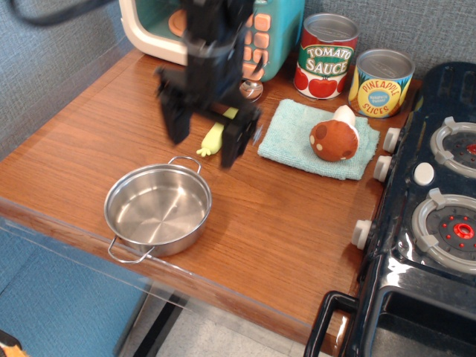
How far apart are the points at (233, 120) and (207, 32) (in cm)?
7.4
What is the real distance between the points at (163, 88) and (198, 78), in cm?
5.4
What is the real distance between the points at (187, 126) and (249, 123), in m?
0.079
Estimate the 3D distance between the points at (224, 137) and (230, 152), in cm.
1.6
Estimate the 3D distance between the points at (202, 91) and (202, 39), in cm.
4.4
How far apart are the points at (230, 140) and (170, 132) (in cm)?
6.7
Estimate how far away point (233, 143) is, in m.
0.371
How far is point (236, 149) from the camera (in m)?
0.375
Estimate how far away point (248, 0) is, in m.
0.322
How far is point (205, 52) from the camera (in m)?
0.322
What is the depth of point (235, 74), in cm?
36.9
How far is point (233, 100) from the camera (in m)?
0.359
